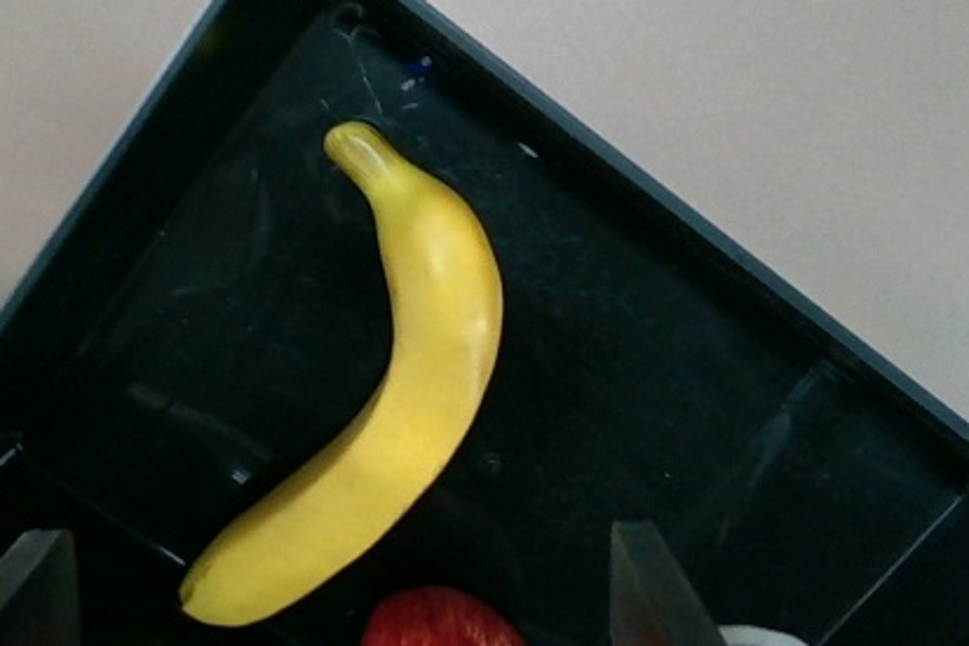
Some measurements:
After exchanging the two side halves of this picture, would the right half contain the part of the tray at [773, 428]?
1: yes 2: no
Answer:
2
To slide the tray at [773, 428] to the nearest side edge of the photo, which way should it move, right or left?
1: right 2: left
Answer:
1
